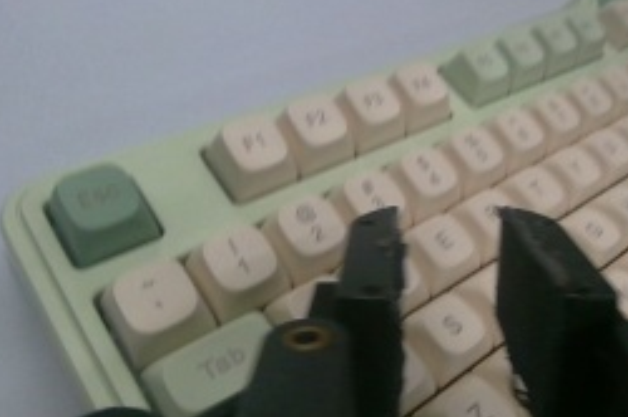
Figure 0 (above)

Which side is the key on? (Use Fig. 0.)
left

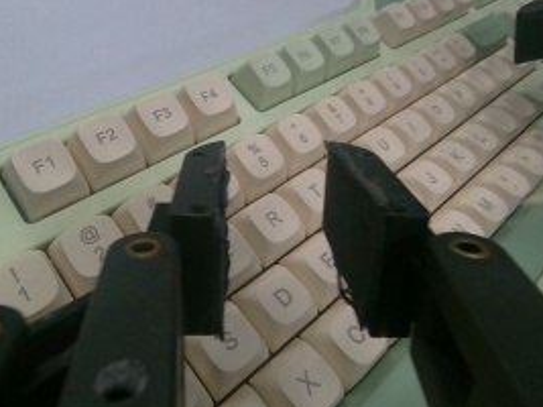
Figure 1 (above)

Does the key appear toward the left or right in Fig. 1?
left

